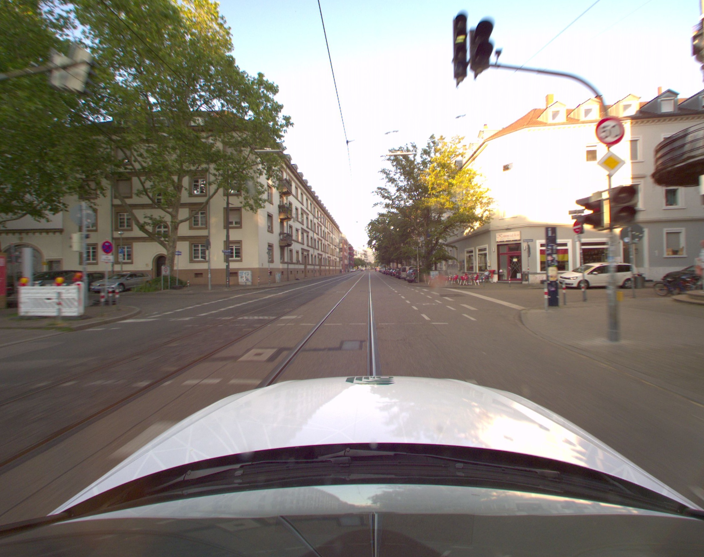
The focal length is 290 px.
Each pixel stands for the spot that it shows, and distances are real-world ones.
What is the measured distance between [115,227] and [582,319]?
36482 millimetres

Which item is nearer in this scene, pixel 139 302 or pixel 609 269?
pixel 139 302

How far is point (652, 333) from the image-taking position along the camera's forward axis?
18.9 feet

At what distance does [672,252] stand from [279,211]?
35.7m

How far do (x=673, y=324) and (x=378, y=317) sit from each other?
23.0ft

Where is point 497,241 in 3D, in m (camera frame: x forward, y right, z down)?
(23.90, 12.29, -3.10)

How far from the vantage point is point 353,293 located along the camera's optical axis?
1819cm

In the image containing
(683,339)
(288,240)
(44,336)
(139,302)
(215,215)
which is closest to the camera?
(683,339)

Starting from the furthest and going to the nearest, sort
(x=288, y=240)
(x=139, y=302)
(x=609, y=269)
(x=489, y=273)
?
(x=288, y=240) → (x=489, y=273) → (x=609, y=269) → (x=139, y=302)

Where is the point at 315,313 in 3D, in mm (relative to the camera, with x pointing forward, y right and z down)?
(10076, -1241, 1178)

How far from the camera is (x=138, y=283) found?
21.2m

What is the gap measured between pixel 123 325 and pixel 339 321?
22.1 ft

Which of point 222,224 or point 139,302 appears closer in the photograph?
point 139,302

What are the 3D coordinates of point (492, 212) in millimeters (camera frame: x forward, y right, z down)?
(24125, 12017, -5540)

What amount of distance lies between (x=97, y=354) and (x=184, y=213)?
26.3 metres

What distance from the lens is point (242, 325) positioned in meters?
8.34

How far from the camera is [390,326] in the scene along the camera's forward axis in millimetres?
7633

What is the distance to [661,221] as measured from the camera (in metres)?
20.3

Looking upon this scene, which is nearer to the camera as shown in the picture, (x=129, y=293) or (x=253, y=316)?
(x=253, y=316)

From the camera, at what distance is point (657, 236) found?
66.8 feet

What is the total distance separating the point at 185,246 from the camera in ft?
94.0

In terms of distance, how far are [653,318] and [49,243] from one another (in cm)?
4321

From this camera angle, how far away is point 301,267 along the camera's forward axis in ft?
150
